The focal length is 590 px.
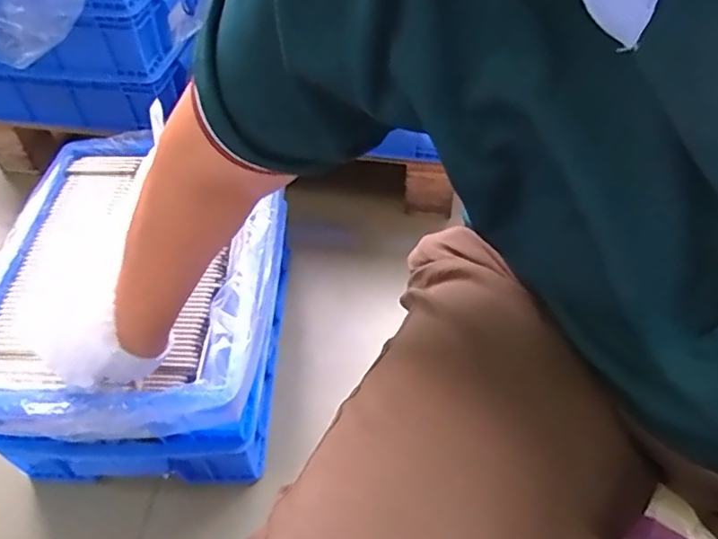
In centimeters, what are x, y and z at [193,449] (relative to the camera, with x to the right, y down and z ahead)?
(-18.0, 19.7, 64.3)

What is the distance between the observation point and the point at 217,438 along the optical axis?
64.7cm

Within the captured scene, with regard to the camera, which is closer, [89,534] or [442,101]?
[442,101]

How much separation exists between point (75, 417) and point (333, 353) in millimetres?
463

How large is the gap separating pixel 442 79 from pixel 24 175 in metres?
1.08

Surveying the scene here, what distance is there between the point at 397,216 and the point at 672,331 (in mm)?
793

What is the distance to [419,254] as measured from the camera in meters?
0.44

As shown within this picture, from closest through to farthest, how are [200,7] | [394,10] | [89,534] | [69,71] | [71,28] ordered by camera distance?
[394,10]
[89,534]
[71,28]
[69,71]
[200,7]

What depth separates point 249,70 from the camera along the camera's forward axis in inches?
12.11

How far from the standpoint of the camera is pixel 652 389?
0.29 meters

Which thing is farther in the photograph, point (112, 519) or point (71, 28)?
point (71, 28)

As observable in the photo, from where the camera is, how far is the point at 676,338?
22.9 centimetres

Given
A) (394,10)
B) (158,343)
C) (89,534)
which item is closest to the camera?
(394,10)

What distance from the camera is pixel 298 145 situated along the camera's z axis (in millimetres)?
316

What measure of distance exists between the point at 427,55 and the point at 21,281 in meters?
0.63

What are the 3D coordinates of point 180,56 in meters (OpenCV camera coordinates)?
(-0.290, -0.348, 0.962)

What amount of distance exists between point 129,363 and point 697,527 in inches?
20.19

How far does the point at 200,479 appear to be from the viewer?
0.73 m

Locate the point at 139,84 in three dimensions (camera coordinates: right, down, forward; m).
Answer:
(-0.336, -0.283, 0.906)

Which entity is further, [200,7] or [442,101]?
[200,7]

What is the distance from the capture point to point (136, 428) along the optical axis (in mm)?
580

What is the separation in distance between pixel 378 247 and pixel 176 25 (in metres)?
0.48

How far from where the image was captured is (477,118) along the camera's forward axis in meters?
0.23
